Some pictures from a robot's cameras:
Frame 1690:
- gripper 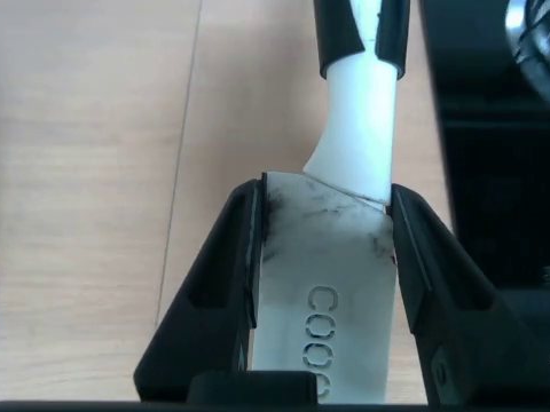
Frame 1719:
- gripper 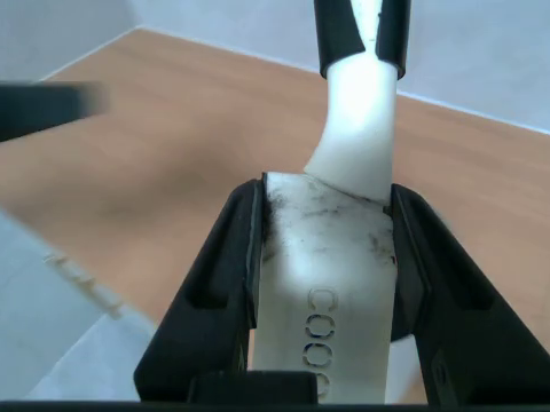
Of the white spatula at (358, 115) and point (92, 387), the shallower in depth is the white spatula at (358, 115).
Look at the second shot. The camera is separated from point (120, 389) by 126 cm.
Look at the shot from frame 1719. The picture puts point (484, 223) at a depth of 52 cm.
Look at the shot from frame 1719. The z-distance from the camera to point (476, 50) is 59 cm.
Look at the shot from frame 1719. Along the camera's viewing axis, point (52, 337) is 121 cm out.
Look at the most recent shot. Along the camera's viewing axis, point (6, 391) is 115 cm out.
